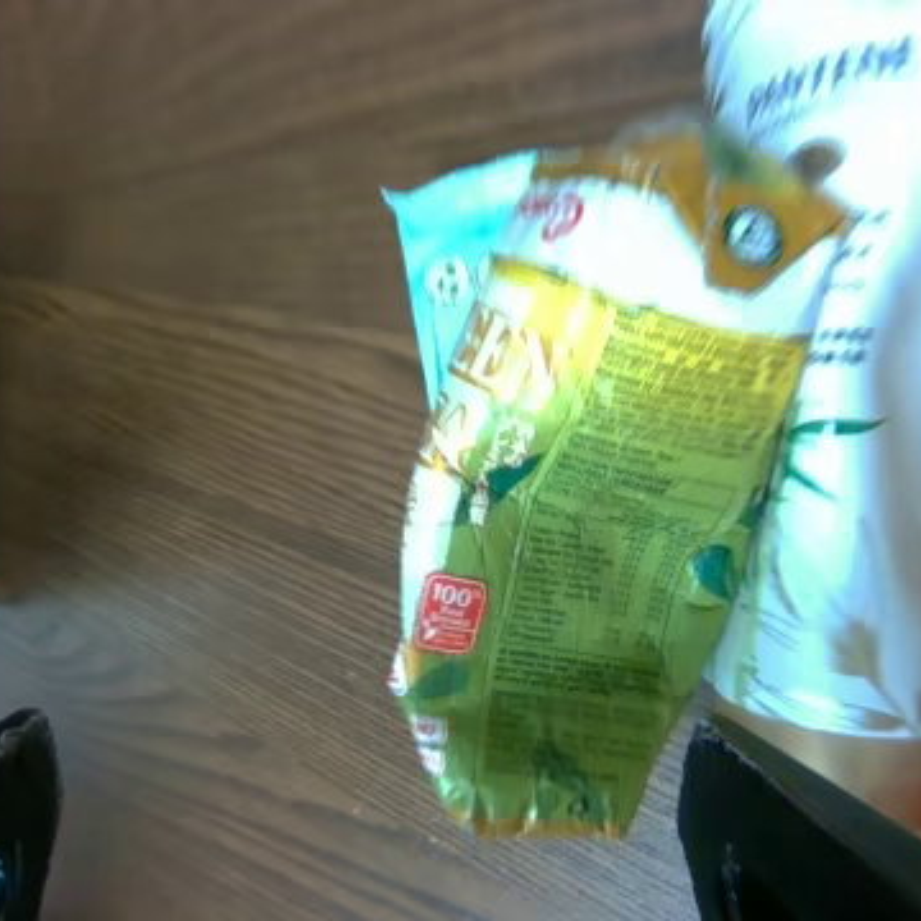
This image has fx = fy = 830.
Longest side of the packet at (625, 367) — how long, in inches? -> About 5.1 in, I think.
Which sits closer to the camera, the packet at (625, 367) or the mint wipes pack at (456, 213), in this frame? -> The packet.
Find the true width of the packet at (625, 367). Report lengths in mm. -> About 62 mm across.
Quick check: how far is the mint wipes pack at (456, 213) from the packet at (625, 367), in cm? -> Around 9.1 cm.
